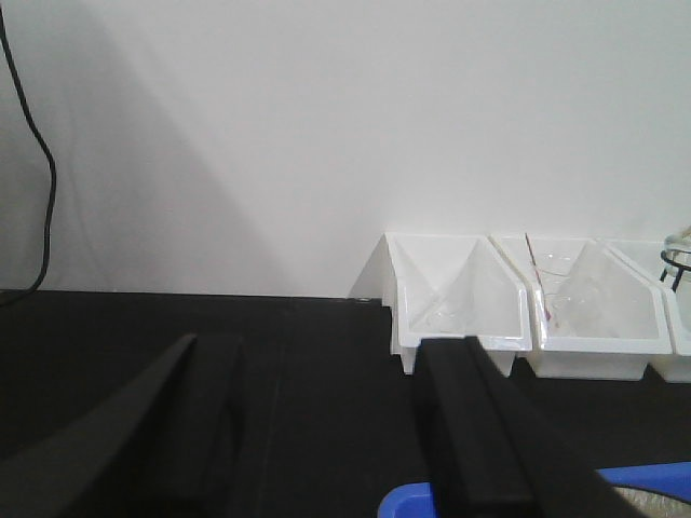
The z-distance from the camera to the spot at <478, 257> is 0.800 meters.
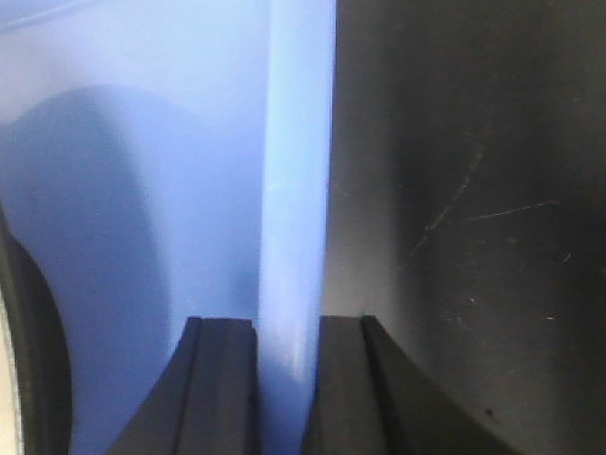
The z-distance from the camera to the spot at <240, 225> is 0.158 meters.
